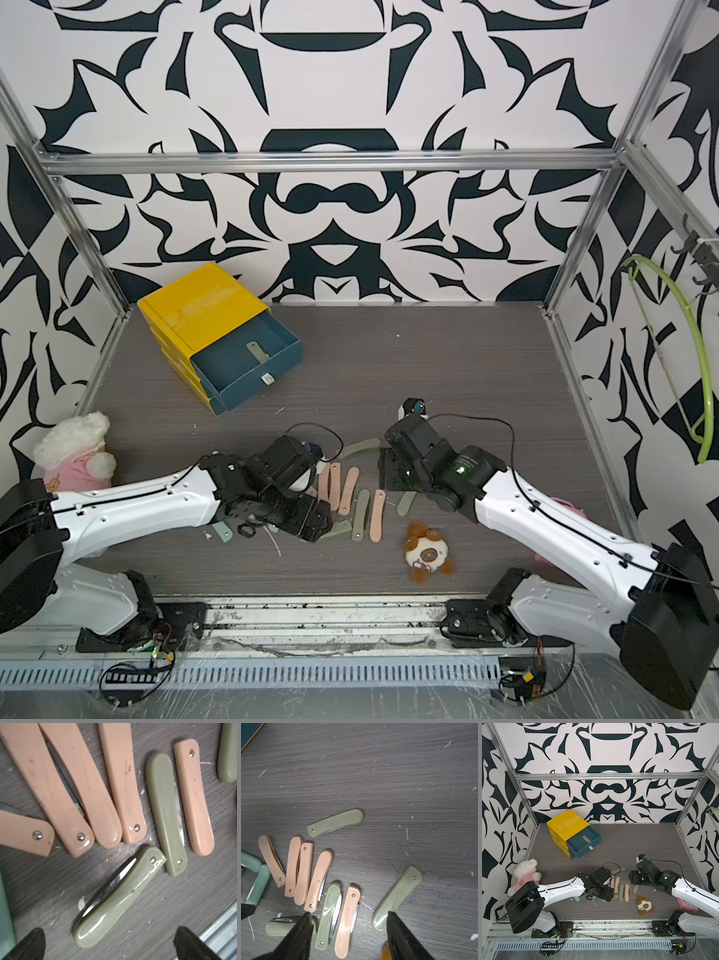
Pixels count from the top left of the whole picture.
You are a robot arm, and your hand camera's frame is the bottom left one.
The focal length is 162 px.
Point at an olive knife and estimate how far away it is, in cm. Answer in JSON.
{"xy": [119, 897], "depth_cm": 13.4}
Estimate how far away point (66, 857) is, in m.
0.12
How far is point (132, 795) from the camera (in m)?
0.12
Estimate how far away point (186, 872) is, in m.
0.17
